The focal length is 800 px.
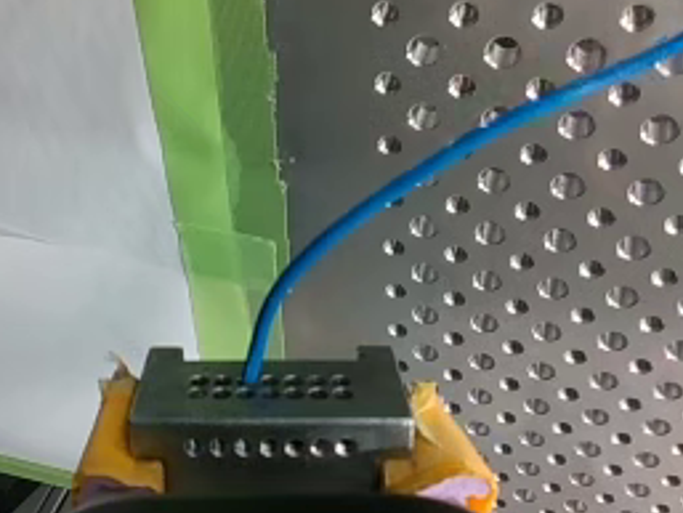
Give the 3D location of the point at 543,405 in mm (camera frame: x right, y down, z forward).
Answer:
(75, 56, 308)

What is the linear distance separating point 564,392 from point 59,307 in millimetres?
221

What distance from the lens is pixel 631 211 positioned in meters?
0.238

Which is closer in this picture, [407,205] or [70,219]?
[407,205]

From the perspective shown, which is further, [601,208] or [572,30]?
[601,208]

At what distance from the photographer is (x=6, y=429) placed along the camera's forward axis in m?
0.457

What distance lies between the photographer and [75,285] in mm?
344

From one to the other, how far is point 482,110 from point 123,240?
15.3 centimetres

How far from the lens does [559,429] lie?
1.026 ft

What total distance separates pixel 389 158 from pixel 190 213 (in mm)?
81

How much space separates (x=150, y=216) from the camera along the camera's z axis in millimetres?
297

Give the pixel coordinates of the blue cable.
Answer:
[386, 195]

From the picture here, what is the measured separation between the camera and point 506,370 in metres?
0.297

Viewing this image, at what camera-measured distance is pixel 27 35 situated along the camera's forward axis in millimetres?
259

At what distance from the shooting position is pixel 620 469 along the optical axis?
12.57 inches

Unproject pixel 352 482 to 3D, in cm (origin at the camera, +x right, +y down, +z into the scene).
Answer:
(0.2, 3.5, 12.2)

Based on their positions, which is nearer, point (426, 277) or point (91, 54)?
point (91, 54)

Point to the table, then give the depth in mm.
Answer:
[620,288], 259 mm

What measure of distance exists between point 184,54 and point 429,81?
0.242 feet
